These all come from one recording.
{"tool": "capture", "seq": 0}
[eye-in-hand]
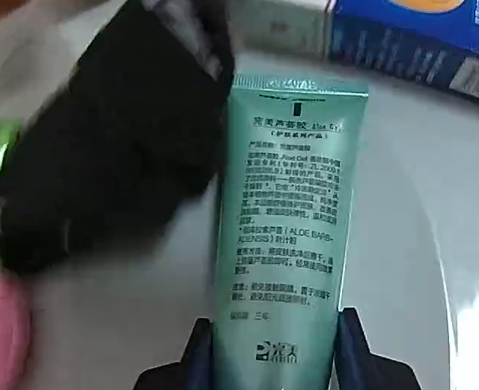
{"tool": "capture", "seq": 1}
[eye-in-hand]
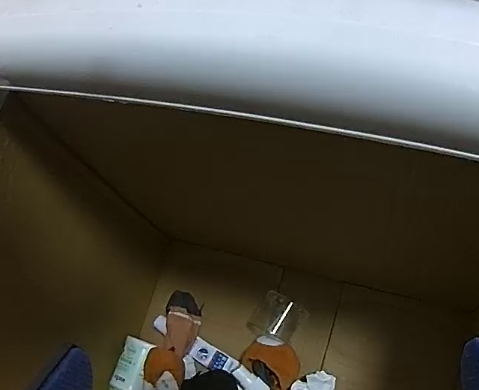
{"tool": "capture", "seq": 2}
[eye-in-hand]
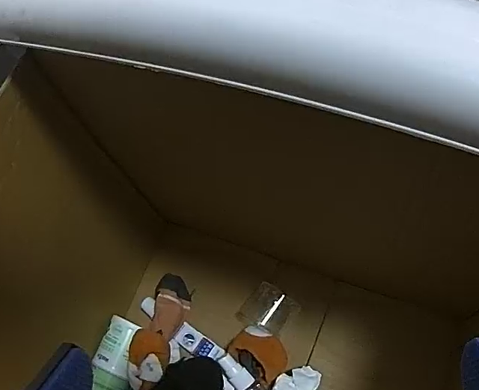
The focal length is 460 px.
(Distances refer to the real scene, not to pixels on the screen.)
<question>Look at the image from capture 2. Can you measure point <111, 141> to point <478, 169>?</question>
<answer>10.7 inches</answer>
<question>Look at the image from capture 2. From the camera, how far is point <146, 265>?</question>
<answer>19.8 inches</answer>
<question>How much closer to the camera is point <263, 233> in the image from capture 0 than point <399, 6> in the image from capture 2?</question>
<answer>2.3 inches</answer>
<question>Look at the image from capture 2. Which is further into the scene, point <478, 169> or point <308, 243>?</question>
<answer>point <308, 243></answer>
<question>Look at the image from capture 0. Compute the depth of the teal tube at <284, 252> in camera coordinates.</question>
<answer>4.3 inches</answer>
